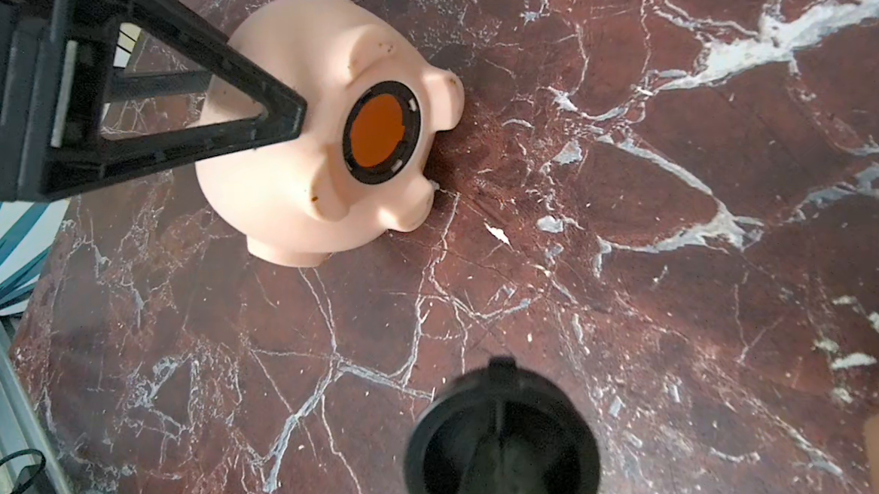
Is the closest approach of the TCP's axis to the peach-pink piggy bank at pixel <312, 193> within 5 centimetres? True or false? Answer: False.
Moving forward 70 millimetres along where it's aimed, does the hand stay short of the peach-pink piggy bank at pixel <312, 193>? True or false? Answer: True.
